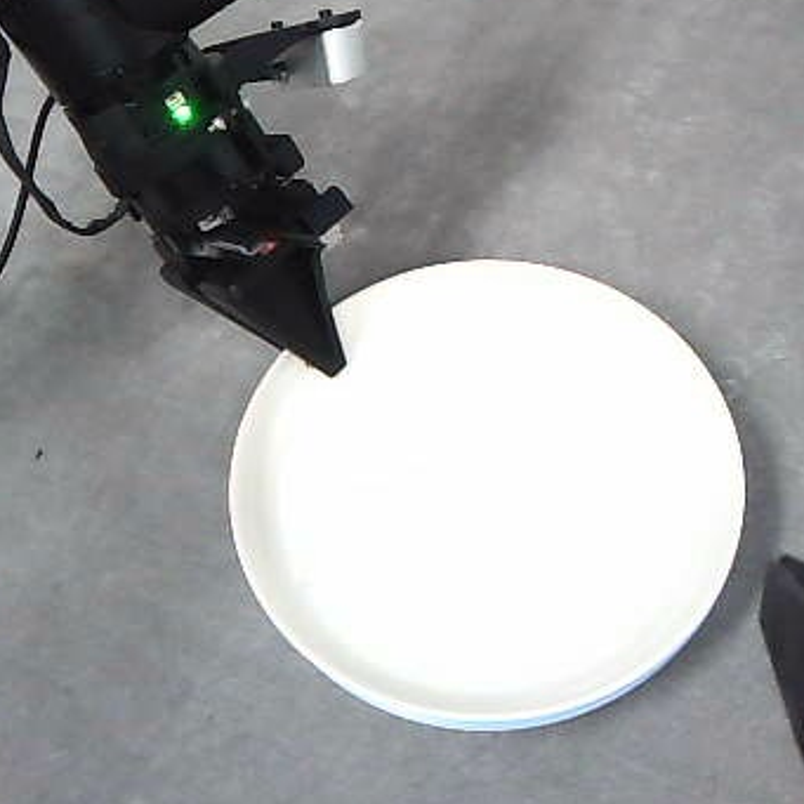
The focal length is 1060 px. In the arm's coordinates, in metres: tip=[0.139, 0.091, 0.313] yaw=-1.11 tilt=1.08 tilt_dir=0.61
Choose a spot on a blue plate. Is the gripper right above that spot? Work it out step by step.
Blue plate: pixel (543, 713)
Going straight down, the gripper lands: below the picture
Gap right in the picture ~ -0.007 m
Gap up in the picture ~ 0.084 m
Picture right, in the arm's axes = (cos(yaw), sin(yaw)) = (cos(-1.11), sin(-1.11)) = (0.445, -0.896)
Picture up, in the arm's axes = (-sin(yaw), cos(yaw)) = (0.896, 0.445)
Move = gap right * picture right + gap up * picture up = -0.007 * (0.445, -0.896) + 0.084 * (0.896, 0.445) = (0.072, 0.044) m
New position = tip + move = (0.139, 0.091) + (0.072, 0.044) = (0.211, 0.135) m
Length of the move = sqrt(0.072**2 + 0.044**2) = 0.084 m
Lined up (within 0.02 m)? 0.084 >= 0.02, so no
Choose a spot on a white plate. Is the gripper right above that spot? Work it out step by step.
White plate: pixel (493, 484)
Going straight down, the gripper lands: below the picture
Gap right in the picture ~ -0.020 m
Gap up in the picture ~ 0.185 m
Picture right, in the arm's axes = (cos(yaw), sin(yaw)) = (cos(-1.11), sin(-1.11)) = (0.445, -0.896)
Picture up, in the arm's axes = (-sin(yaw), cos(yaw)) = (0.896, 0.445)
Move = gap right * picture right + gap up * picture up = -0.020 * (0.445, -0.896) + 0.185 * (0.896, 0.445) = (0.157, 0.100) m
New position = tip + move = (0.139, 0.091) + (0.157, 0.100) = (0.296, 0.191) m
Length of the move = sqrt(0.157**2 + 0.100**2) = 0.186 m
Lined up (within 0.02 m)? 0.186 >= 0.02, so no
